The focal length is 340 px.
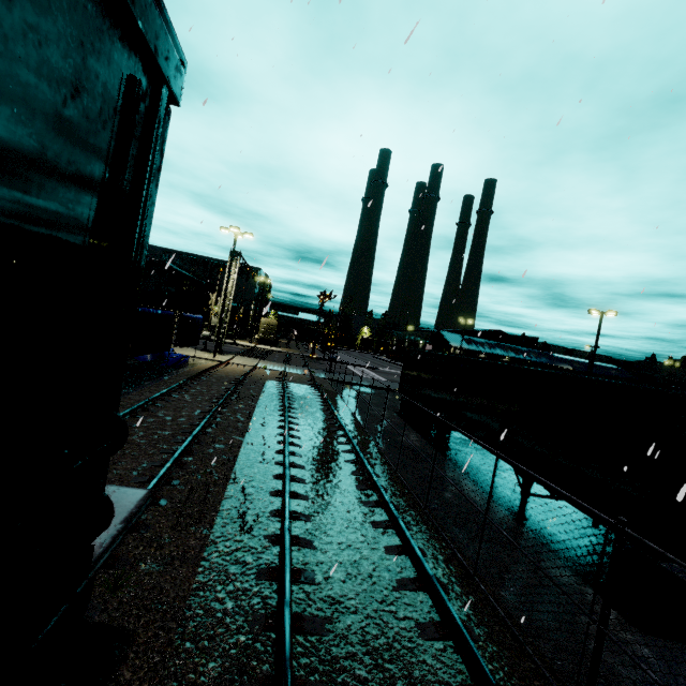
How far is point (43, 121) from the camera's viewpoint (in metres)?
1.28

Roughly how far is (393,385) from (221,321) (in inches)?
612

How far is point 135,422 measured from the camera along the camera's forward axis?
9.39 metres

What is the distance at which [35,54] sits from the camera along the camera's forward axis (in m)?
1.20

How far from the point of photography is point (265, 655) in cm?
351

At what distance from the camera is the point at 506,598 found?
5.70m

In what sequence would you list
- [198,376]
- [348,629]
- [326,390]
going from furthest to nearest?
[326,390]
[198,376]
[348,629]

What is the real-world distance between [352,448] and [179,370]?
13.1 meters

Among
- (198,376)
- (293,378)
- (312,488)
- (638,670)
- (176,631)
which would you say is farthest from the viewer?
(293,378)

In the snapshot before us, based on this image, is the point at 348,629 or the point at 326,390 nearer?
the point at 348,629

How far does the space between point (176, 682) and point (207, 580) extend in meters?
1.30

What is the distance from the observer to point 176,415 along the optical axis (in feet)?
35.2

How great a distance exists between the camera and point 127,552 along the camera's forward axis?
4.55m

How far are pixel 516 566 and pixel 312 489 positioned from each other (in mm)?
4312

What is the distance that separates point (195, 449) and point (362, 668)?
611 centimetres

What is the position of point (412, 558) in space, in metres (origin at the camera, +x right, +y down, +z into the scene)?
(1.11, 3.46, 5.49)

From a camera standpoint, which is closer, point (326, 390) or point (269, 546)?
point (269, 546)

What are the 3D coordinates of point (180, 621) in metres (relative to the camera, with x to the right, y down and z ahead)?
(-1.83, 3.14, 3.88)

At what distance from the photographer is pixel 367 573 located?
5.06m

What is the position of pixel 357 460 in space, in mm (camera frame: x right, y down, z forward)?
(401, 3253, 9508)

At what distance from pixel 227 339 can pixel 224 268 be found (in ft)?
113

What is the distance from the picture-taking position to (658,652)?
17.1 feet

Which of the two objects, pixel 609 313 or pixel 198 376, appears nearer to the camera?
pixel 198 376
